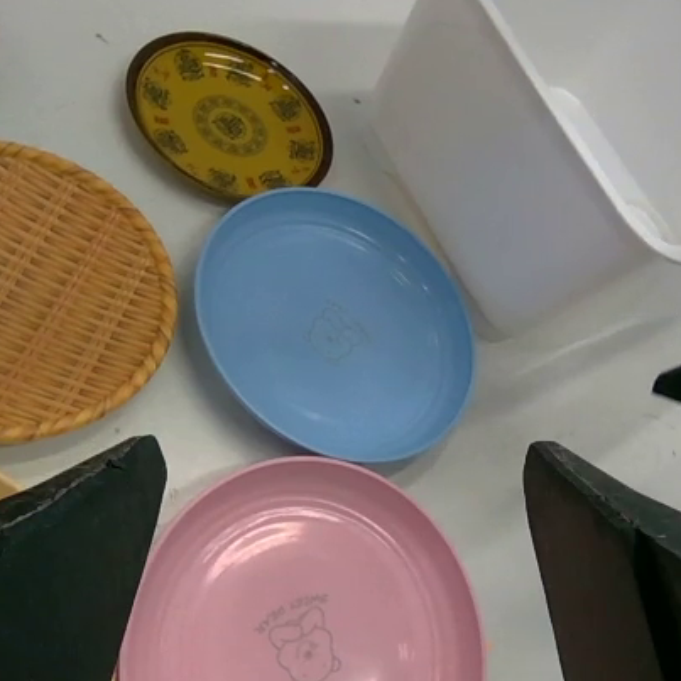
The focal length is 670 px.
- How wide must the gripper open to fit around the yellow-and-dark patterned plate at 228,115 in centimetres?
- approx. 14.9 centimeters
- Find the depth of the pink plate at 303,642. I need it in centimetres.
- approx. 35.6 centimeters
